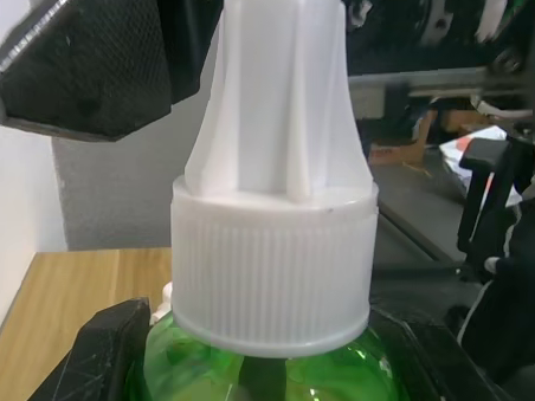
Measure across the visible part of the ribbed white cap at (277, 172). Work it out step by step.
True span ≈ 2.4 cm
Opposite edges: (186, 172), (368, 172)
Span in pixels = 368 - 186 = 182 px
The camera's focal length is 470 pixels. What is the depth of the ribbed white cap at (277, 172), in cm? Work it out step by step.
Distance = focal length * true span / span in pixels = 470 * 2.4 / 182 = 6.2 cm
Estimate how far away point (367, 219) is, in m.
0.060
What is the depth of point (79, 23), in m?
0.074
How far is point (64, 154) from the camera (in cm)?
63.5
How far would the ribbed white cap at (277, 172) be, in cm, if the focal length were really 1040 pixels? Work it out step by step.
Distance = focal length * true span / span in pixels = 1040 * 2.4 / 182 = 13.7 cm
